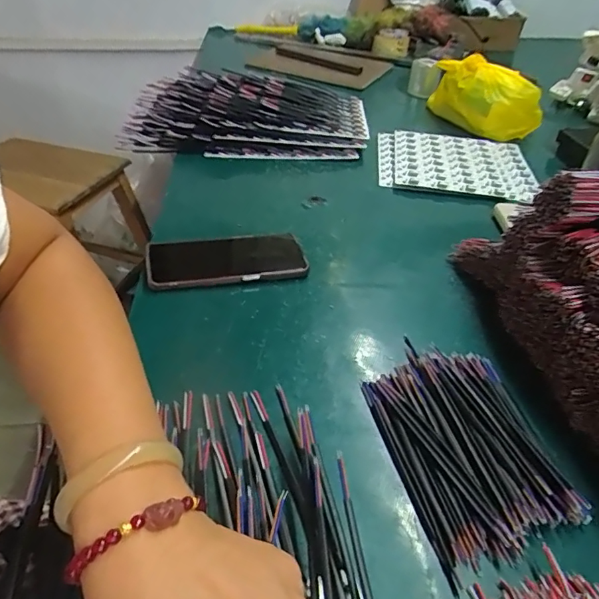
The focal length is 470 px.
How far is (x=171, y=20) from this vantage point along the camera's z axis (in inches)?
51.86

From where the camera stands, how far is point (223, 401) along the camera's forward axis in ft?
1.18

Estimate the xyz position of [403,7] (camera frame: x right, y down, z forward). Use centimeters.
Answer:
(25.5, -71.7, 114.6)

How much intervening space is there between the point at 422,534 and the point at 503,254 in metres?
0.28

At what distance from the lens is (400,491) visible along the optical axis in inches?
12.40

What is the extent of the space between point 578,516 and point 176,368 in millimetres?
298

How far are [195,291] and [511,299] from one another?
0.30 metres

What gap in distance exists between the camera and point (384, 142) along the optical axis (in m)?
0.77

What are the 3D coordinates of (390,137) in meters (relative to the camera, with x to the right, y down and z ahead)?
(0.151, -0.270, 0.777)

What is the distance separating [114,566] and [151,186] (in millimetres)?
1296

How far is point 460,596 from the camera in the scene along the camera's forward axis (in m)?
0.27

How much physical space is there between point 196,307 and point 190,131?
388 mm

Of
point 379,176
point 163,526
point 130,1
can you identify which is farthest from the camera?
point 130,1

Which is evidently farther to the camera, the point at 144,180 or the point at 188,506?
the point at 144,180

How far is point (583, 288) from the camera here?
36.0 centimetres

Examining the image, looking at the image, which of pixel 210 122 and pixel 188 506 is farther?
pixel 210 122

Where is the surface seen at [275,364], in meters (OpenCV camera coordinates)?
(-0.021, 0.055, 0.398)

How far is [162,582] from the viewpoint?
0.615ft

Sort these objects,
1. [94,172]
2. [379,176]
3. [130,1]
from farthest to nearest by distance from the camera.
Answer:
1. [130,1]
2. [94,172]
3. [379,176]

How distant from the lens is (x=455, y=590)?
27.6 cm

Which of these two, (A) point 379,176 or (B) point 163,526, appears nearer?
(B) point 163,526

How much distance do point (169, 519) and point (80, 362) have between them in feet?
0.35

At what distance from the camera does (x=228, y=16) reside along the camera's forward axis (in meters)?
1.27
